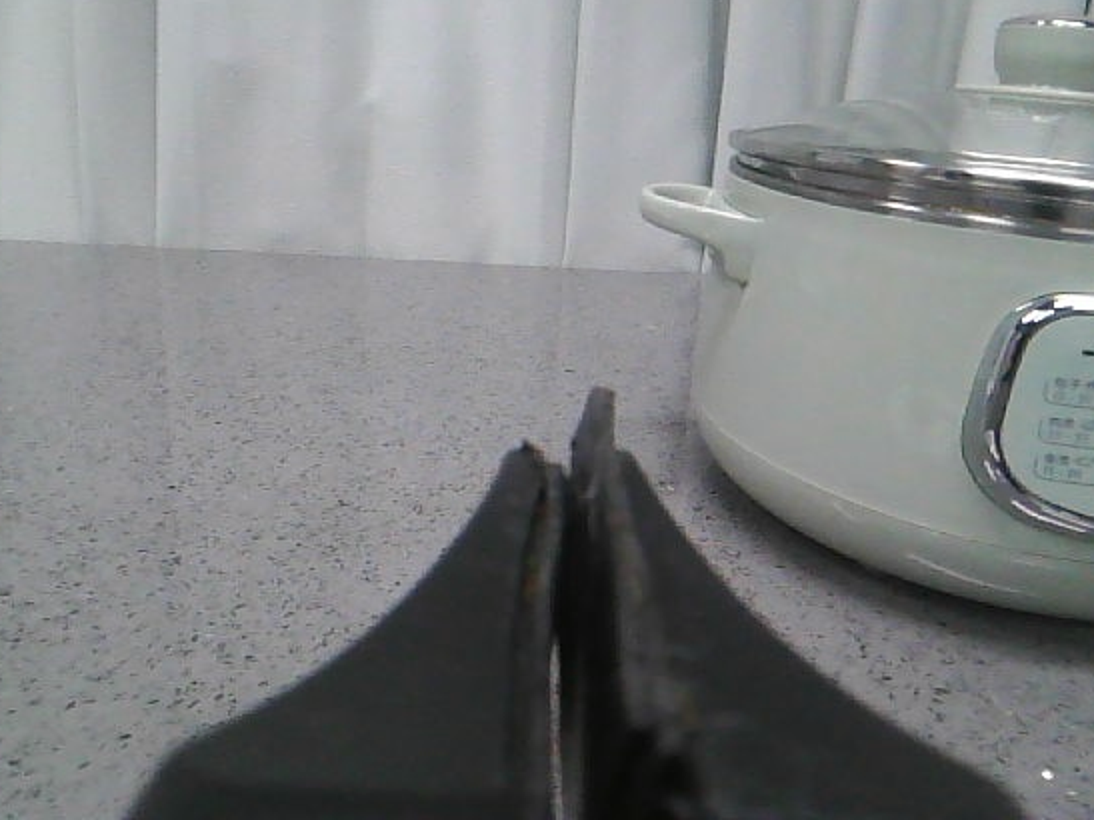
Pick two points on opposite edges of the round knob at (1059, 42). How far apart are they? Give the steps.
Actual size ≈ 2.6 cm
Edge pixels: (1056, 88), (1062, 16)
Size in pixels = √((1062 - 1056)² + (88 - 16)²) = 72 px
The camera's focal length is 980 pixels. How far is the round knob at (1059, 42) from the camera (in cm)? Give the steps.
Depth = focal length · actual size / size in pixels = 980 · 2.6 / 72 = 35.4 cm
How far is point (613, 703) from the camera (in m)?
0.08
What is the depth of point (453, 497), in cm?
38.5
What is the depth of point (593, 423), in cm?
14.4
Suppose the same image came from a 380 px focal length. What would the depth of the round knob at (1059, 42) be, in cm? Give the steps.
Depth = focal length · actual size / size in pixels = 380 · 2.6 / 72 = 13.7 cm
